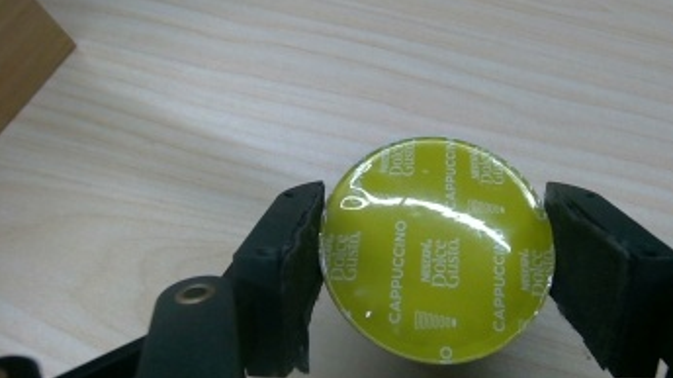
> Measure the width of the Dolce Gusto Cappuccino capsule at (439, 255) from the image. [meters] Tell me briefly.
Close to 0.046 metres.
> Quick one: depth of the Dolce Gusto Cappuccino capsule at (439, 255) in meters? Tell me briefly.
Depth: 0.083 metres.
